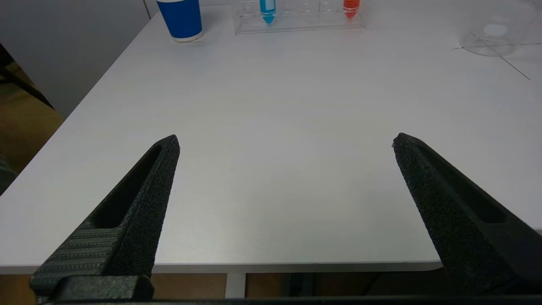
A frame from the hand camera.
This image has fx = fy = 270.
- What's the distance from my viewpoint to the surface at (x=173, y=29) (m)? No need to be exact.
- About 0.49 m.
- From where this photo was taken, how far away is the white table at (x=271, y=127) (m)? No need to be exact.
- About 0.33 m.
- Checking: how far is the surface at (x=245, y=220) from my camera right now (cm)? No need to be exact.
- About 24 cm.
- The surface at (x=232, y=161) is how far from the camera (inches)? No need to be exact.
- About 12 in.
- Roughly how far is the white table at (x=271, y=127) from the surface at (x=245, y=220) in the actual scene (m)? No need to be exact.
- About 0.13 m.
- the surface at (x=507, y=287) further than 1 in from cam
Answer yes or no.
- Yes.
